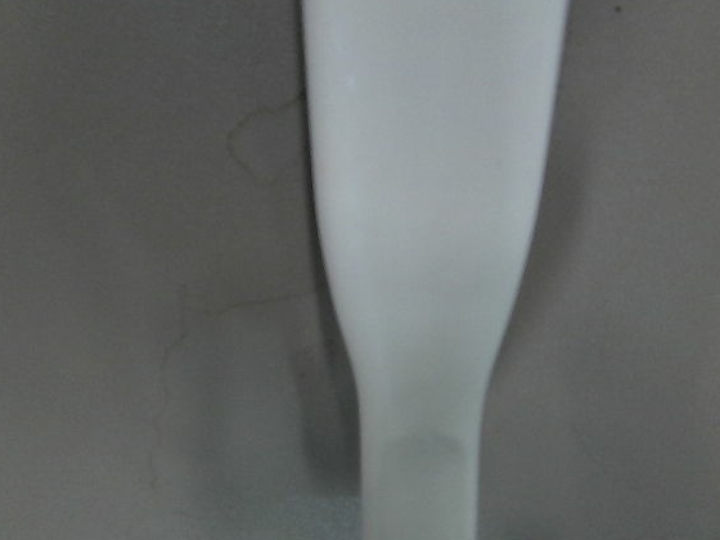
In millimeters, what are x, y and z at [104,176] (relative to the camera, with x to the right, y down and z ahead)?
(-61, -22, 142)

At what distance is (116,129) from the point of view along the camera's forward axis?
0.138 meters

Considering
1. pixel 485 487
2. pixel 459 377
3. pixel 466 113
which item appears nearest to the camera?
pixel 466 113

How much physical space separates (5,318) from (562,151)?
149 mm

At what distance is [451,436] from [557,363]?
0.042m

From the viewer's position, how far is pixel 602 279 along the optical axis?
16.1cm

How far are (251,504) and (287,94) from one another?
12.6 cm

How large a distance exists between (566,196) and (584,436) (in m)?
0.079

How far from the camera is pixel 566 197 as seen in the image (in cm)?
15.1

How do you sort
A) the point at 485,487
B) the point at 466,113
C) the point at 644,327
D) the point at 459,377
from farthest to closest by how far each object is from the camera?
the point at 485,487, the point at 644,327, the point at 459,377, the point at 466,113

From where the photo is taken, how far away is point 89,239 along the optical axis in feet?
0.486

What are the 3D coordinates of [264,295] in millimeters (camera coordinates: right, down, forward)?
(-25, 7, 157)

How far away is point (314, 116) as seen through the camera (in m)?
0.133

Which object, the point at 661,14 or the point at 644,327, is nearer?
the point at 661,14

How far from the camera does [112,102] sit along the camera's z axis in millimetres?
135

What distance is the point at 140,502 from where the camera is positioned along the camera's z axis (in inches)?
7.23

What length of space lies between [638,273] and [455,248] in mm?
61

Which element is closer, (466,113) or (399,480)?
(466,113)

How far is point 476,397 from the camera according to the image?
152mm

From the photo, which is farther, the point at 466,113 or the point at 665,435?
the point at 665,435

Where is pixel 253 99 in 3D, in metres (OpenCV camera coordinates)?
(-0.024, -0.039, 0.137)

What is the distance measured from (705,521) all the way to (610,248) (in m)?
0.112

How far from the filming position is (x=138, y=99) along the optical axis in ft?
0.444
